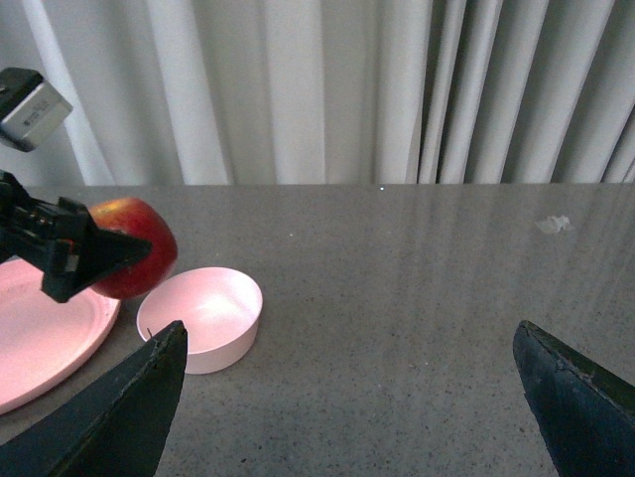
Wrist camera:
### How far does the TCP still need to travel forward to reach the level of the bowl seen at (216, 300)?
27.8 centimetres

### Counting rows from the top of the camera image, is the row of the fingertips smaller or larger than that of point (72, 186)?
larger

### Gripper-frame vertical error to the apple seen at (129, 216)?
down 6.9 centimetres

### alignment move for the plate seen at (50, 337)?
left 29.0 centimetres, down 22.1 centimetres

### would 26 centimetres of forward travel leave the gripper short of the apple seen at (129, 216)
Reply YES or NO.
NO

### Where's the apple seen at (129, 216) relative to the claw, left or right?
left

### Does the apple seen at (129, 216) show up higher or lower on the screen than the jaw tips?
higher

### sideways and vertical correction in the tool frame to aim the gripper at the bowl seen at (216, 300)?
left 12.3 centimetres, down 21.0 centimetres

